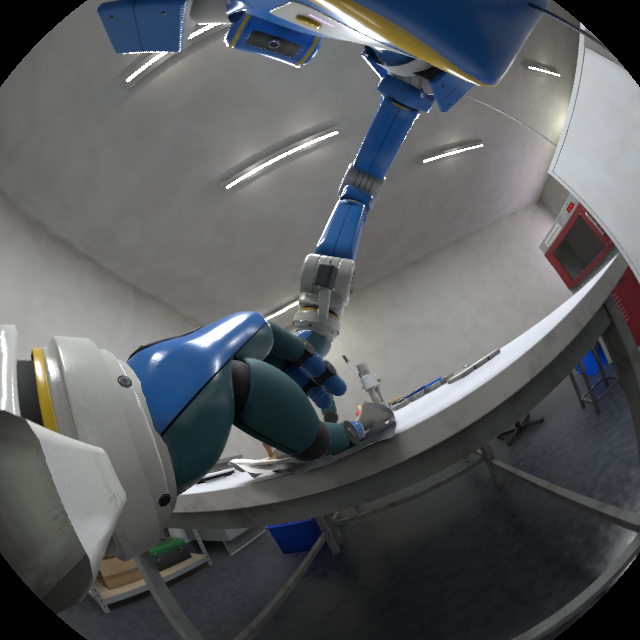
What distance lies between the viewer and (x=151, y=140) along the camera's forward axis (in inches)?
46.79

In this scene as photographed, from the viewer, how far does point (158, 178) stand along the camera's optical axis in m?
1.505

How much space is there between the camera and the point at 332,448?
106 mm

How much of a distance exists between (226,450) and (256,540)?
1.369 m

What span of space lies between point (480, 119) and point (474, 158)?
2.277ft

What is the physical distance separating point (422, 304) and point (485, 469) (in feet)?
10.845

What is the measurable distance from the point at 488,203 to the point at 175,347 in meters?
5.413

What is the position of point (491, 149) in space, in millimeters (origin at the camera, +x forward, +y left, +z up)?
(2346, -2671, 2656)

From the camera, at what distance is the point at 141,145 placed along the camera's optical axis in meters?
1.173

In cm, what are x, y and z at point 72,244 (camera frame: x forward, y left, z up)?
(141.7, 256.5, 78.3)

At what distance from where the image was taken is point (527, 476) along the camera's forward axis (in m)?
0.557

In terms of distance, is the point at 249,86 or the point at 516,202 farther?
the point at 516,202

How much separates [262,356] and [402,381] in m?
4.021

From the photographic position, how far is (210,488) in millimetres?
260

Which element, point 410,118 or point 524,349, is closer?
point 524,349

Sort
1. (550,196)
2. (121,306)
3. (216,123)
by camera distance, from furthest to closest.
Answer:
1. (550,196)
2. (121,306)
3. (216,123)

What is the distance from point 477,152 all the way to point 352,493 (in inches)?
163.24

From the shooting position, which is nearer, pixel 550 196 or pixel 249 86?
pixel 249 86

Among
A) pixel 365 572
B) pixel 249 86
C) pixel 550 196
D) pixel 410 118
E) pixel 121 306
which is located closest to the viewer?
pixel 410 118

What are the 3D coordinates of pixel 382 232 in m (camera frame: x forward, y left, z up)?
(3.371, -0.948, 1.328)

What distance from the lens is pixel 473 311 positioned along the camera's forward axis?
12.309 feet

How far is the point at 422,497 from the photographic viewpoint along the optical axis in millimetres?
1314

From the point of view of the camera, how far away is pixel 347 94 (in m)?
1.458
